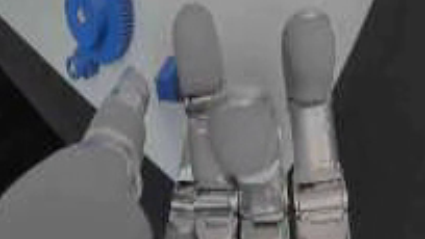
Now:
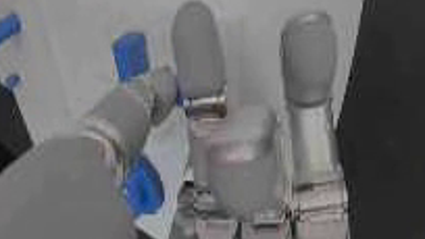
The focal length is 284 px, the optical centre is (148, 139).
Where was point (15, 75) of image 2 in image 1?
out of view
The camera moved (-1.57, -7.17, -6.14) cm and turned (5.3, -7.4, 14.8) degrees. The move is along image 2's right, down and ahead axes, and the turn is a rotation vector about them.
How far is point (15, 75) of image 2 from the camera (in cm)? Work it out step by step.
In image 1: out of view, so can't triangulate
Estimated depth ~ 29.5 cm
